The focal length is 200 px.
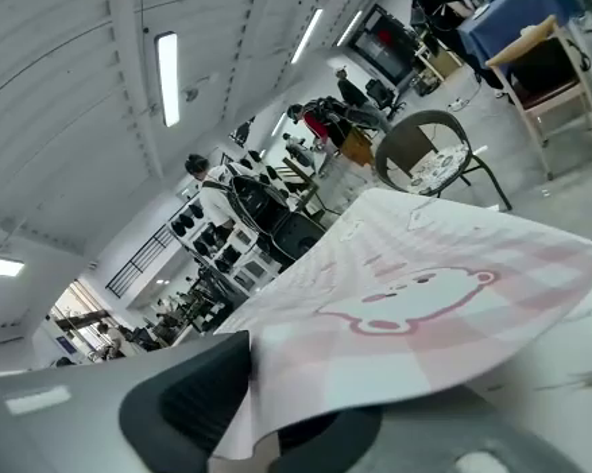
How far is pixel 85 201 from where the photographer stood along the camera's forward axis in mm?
1773

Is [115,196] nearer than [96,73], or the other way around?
[96,73]

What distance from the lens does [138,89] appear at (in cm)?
130.2

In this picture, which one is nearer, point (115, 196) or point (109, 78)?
point (109, 78)

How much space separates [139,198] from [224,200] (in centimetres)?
250.1

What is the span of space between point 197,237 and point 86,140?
1802mm

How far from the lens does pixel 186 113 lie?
2.443m

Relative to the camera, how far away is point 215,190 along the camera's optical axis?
1.329 metres

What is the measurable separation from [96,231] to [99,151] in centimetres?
157.8

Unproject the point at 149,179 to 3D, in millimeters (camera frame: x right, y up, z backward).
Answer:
(-2449, 974, -2800)

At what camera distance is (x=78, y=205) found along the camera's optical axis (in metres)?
1.696

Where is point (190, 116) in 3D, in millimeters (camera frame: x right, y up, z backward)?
(-1550, 1866, -2564)

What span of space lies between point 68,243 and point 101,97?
86.72 inches

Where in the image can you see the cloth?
[433,299]

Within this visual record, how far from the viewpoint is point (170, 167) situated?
297.1 centimetres

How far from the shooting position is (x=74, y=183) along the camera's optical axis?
57.32 inches

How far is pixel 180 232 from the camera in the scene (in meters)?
2.472

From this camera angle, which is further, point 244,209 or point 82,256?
point 82,256
